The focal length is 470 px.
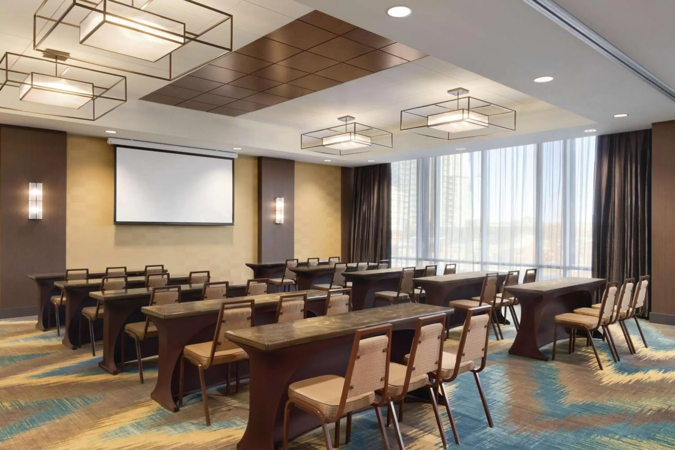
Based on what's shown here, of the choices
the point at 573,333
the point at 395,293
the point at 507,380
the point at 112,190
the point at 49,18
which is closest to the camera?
the point at 49,18

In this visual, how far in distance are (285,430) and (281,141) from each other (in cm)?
785

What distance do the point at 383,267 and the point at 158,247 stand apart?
448 centimetres

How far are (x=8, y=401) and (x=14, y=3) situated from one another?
3.57 m

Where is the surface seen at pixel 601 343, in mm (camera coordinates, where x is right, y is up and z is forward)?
(3248, -1457, 5832)

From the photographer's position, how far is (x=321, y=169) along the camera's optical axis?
1209 cm

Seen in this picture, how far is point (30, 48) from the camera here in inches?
224

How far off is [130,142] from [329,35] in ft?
17.2

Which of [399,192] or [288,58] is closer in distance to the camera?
[288,58]

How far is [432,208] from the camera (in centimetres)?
1078

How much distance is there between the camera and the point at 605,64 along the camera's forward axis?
14.8 ft

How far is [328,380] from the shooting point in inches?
114

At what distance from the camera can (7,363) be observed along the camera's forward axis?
4.97 meters

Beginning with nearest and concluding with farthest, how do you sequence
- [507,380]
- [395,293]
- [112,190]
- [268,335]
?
[268,335]
[507,380]
[395,293]
[112,190]

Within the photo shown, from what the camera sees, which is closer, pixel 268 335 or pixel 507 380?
pixel 268 335

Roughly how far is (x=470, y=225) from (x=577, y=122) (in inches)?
133

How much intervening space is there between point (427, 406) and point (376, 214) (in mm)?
8185

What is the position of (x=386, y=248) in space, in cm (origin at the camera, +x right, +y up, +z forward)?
(119, -57, 1154)

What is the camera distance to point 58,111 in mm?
7258

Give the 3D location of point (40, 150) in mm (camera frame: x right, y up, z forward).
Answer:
(-4908, 1226, 7824)

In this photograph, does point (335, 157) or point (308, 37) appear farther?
point (335, 157)

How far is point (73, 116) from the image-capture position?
258 inches

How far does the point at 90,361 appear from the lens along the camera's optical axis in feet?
16.4
